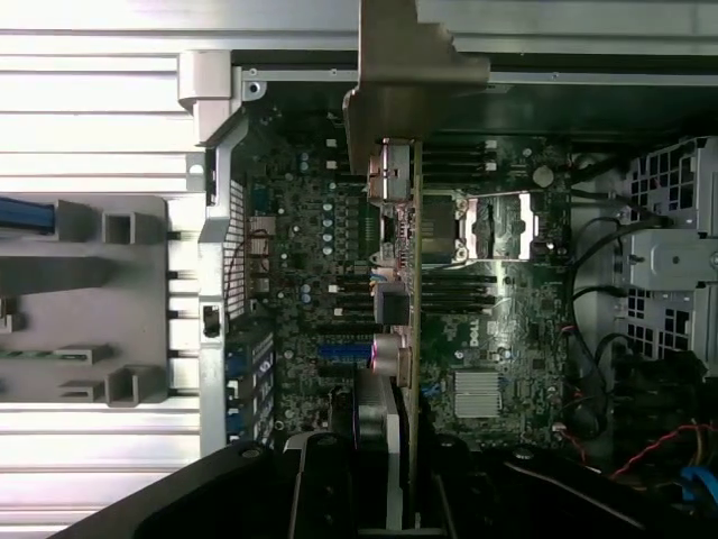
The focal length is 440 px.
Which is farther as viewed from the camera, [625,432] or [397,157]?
[625,432]

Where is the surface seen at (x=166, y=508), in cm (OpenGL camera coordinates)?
(-3.5, -4.2, -7.9)

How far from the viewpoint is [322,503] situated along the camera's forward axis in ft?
0.27

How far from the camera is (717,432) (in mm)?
344

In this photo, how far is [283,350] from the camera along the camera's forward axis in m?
0.43

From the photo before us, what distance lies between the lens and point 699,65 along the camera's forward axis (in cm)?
29.0

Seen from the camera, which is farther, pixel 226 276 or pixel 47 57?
pixel 47 57

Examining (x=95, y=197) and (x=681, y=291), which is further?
(x=95, y=197)

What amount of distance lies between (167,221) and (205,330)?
0.21 meters

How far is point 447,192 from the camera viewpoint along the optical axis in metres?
0.42

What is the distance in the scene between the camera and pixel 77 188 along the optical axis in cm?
44.3

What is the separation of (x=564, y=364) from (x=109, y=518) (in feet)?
1.42

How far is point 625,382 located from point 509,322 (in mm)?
108

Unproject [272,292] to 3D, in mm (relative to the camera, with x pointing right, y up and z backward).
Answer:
(-82, -17, -420)

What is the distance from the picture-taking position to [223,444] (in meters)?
0.28

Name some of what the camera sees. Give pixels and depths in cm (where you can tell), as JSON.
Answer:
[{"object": "gpu", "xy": [397, 326]}, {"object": "ribbed desk", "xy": [90, 125], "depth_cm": 44.0}, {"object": "grey holder", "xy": [101, 302], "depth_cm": 44.0}, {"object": "green motherboard", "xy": [314, 281], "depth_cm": 42.4}]

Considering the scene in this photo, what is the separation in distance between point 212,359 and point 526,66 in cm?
27.5

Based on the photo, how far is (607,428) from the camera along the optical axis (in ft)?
1.38
